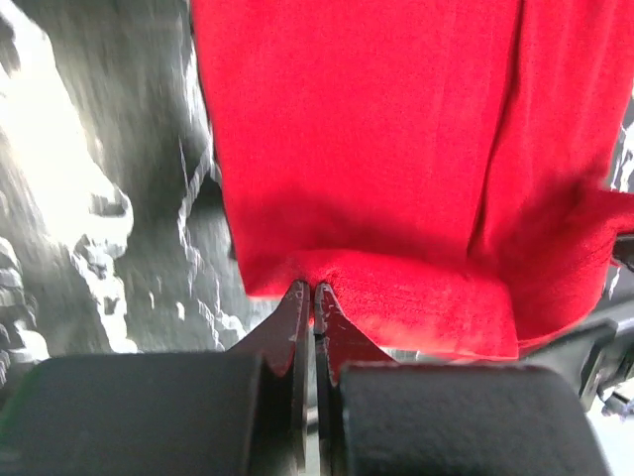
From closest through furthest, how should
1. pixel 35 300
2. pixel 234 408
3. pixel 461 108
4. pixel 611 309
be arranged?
pixel 234 408 → pixel 35 300 → pixel 461 108 → pixel 611 309

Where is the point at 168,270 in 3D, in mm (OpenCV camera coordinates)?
(-70, 13, 181)

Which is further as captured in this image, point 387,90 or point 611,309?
point 611,309

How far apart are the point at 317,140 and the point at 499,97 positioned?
107 millimetres

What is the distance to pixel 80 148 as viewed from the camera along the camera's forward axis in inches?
5.81

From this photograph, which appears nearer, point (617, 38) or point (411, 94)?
point (411, 94)

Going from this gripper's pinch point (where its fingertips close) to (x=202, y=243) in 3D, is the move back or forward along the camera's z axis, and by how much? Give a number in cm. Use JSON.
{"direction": "forward", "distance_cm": 3.3}

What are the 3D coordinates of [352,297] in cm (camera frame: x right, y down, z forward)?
(1.4, 2.3, 16.2)

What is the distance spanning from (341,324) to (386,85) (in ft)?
0.422

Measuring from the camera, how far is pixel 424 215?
214mm

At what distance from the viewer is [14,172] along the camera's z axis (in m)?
0.143

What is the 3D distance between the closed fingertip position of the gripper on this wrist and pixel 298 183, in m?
0.057

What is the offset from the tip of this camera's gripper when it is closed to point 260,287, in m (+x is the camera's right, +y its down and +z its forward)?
(-0.025, 0.002, 0.028)

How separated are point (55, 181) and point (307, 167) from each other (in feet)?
0.339

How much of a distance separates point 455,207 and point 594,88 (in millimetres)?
113

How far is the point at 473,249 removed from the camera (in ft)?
0.777

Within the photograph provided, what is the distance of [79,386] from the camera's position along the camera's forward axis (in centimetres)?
3.3

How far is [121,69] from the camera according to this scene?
0.142 m

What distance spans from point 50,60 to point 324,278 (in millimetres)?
125

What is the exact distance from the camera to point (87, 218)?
15.9 centimetres

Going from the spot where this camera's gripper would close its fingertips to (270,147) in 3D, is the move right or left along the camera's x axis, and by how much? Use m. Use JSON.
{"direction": "left", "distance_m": 0.019}

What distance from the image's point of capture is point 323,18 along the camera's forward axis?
6.31 inches

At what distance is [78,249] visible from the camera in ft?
0.534

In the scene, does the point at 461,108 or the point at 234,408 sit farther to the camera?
the point at 461,108

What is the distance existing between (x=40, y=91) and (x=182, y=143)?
0.166ft

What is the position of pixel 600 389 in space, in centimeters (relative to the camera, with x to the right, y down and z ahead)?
(29.5, 15.4, 39.9)

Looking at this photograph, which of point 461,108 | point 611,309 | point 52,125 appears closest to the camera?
point 52,125
